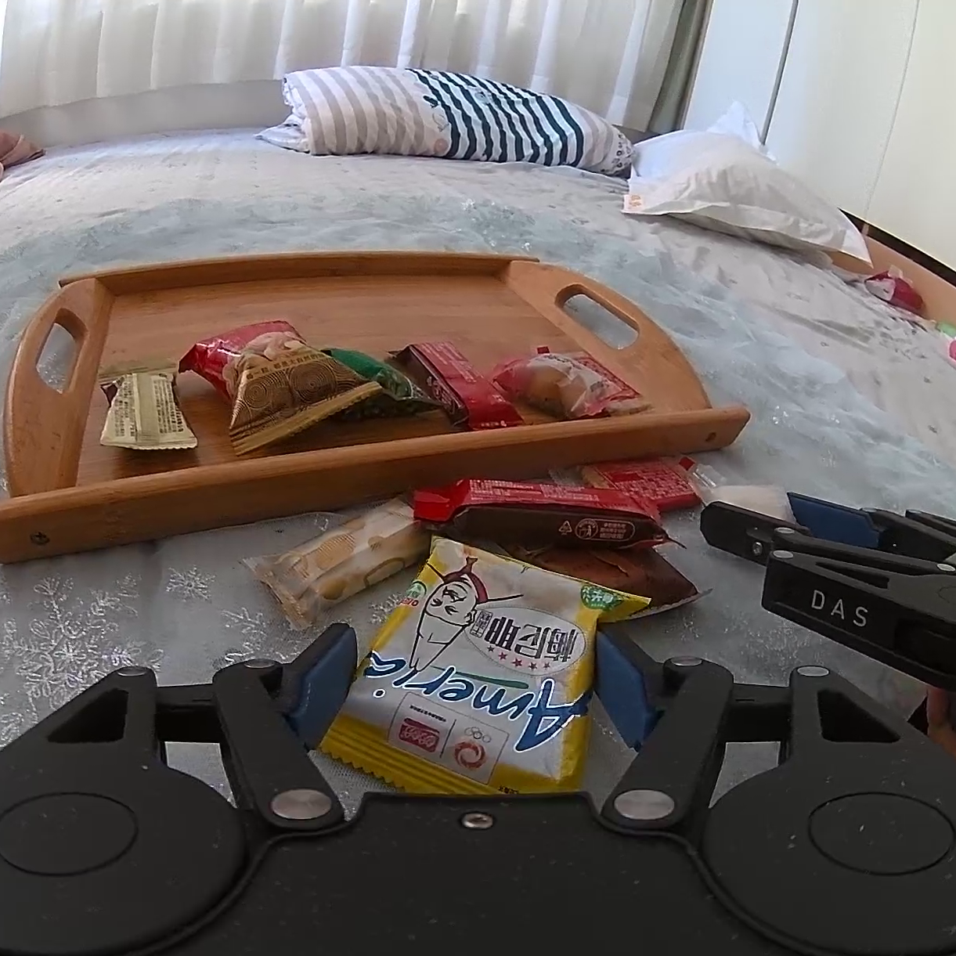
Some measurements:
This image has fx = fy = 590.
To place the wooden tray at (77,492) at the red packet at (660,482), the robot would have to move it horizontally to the right in the image.
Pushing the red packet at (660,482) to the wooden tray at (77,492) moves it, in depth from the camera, closer
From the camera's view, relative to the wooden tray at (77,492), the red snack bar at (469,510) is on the right.
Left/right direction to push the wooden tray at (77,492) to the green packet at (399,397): right.
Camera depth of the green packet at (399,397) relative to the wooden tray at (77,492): farther.
